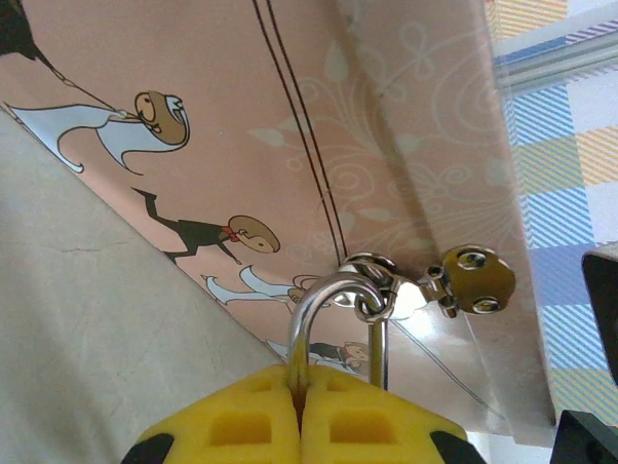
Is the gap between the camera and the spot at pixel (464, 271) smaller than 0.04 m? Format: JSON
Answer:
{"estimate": false}
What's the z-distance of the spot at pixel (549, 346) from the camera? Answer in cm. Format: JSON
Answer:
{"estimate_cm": 59.0}
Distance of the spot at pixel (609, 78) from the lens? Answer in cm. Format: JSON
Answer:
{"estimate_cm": 63.4}
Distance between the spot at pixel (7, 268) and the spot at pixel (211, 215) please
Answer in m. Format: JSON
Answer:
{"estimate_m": 0.042}
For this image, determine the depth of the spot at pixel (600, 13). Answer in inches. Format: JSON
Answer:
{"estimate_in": 23.2}
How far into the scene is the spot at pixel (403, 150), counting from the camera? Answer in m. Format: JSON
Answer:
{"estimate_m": 0.067}
